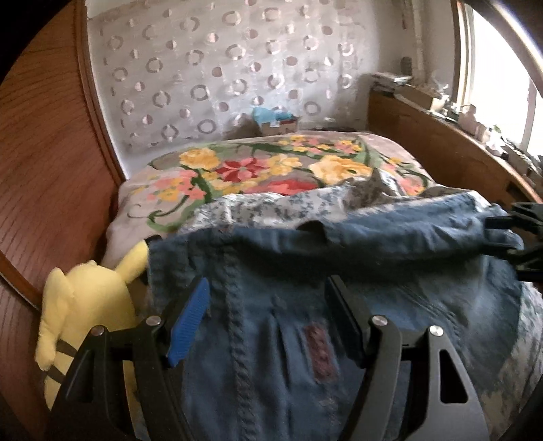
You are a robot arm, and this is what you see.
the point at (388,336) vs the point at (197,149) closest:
The point at (388,336).
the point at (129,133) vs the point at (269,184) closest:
The point at (269,184).
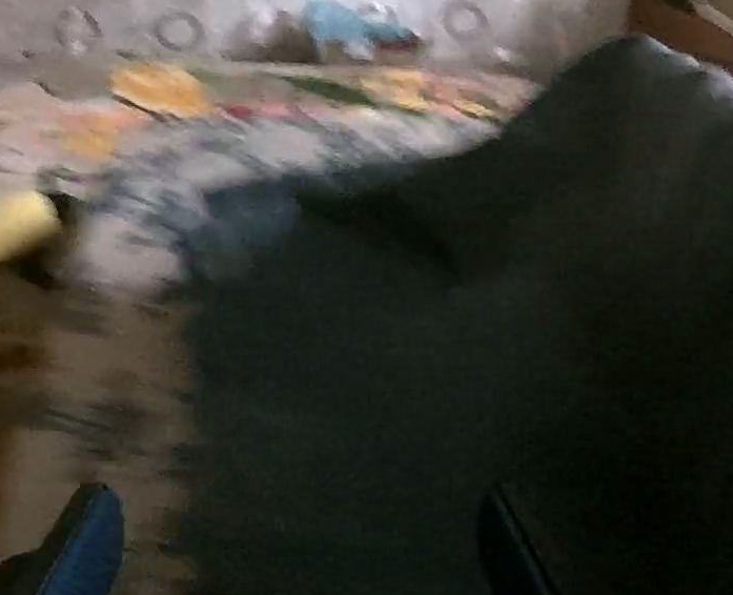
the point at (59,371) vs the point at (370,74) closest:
The point at (59,371).
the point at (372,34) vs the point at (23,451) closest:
The point at (23,451).
